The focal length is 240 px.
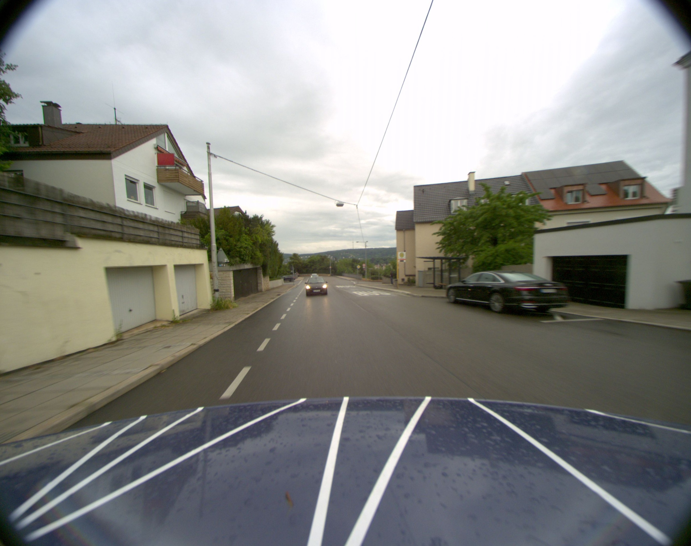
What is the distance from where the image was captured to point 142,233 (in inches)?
312

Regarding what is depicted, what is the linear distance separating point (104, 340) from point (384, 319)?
761 centimetres

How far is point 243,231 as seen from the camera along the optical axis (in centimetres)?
1766

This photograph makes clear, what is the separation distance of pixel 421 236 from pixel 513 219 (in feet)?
33.5

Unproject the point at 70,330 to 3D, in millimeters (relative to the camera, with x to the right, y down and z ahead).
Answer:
(-5913, 1175, 5197)

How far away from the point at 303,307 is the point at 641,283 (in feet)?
42.5

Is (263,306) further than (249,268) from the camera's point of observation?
No

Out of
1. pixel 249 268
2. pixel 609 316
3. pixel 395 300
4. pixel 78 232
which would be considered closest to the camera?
pixel 78 232

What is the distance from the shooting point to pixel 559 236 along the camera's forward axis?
35.0 feet

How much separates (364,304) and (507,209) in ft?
38.7

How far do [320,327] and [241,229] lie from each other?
11015 millimetres

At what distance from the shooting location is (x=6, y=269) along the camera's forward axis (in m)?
4.21

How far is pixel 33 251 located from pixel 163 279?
395 centimetres

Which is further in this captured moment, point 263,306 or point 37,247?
point 263,306

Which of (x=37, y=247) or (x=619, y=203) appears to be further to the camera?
(x=619, y=203)

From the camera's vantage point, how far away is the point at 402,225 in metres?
30.6

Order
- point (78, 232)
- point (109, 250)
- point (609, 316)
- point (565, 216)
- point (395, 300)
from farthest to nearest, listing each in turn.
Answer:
1. point (565, 216)
2. point (395, 300)
3. point (609, 316)
4. point (109, 250)
5. point (78, 232)

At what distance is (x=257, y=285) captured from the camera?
24.3 meters

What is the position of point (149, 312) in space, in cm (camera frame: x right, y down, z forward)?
(-685, 128, 844)

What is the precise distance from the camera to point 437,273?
67.0ft

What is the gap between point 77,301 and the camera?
5.42 m

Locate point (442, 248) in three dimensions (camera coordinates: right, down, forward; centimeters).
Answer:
(817, -228, 2063)

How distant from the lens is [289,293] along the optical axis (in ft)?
76.5
